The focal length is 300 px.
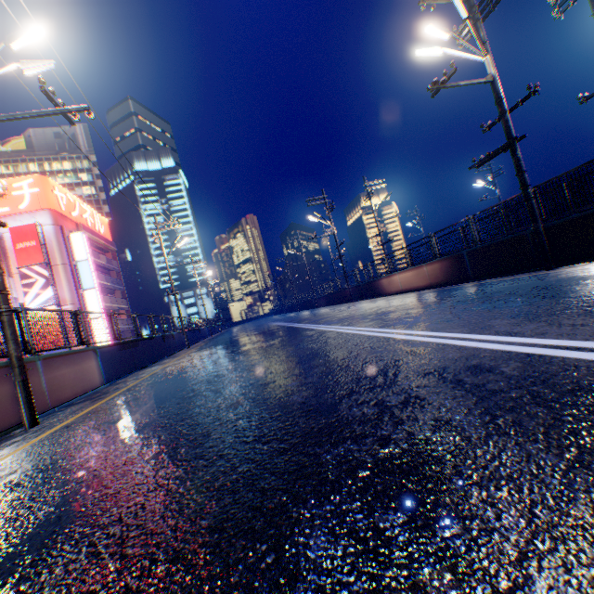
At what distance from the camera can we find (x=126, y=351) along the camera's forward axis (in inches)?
472

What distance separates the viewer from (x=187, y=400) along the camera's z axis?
4273 mm

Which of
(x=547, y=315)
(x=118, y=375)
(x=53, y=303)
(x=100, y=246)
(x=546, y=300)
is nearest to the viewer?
(x=547, y=315)

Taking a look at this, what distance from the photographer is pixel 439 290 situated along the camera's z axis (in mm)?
12156

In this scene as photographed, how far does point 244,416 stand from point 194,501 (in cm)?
124

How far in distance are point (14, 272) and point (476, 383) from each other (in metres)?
43.3

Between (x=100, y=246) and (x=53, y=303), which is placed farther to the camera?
(x=100, y=246)

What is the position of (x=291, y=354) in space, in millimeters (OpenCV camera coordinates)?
(-103, 1146, 5965)

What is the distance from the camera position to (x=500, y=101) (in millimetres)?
8922

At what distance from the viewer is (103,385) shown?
9281 mm

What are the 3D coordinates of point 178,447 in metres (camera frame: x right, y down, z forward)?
(-1.00, 1.28, 2.52)

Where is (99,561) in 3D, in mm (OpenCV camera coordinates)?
(-909, 1217, 1369)

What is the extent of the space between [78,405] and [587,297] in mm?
9749

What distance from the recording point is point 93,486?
86.4 inches

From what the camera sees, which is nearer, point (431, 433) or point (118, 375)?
point (431, 433)

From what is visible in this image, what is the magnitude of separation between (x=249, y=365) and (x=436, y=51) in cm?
1118

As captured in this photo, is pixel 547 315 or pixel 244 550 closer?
pixel 244 550

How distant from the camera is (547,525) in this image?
0.97 m

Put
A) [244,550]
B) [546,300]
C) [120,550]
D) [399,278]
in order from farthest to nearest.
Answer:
[399,278] → [546,300] → [120,550] → [244,550]

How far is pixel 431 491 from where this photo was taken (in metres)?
1.25

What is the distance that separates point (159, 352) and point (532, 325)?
1650cm

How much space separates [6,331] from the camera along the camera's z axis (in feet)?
18.2

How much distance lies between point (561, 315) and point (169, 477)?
4345mm
